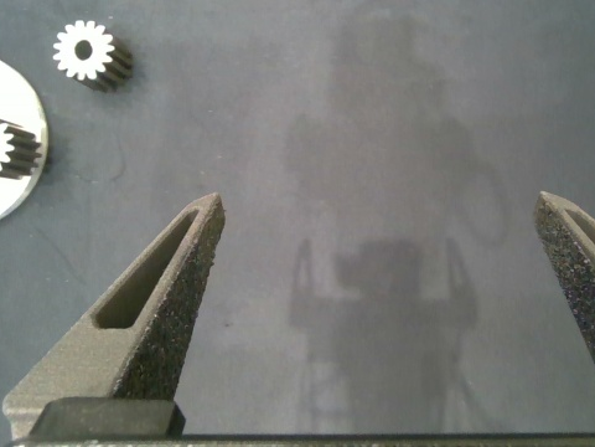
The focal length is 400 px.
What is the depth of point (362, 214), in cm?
29.0
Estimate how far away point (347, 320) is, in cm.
28.8
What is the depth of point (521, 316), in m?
0.281
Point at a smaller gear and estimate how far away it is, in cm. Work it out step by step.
Location: (87, 52)
Opposite edges: (74, 78), (111, 35)
Size in the image = √((111 - 74)² + (78 - 35)²) = 57 px
Actual size ≈ 4.1 cm
Depth = focal length · actual size / size in the image = 400 · 4.1 / 57 = 28.8 cm
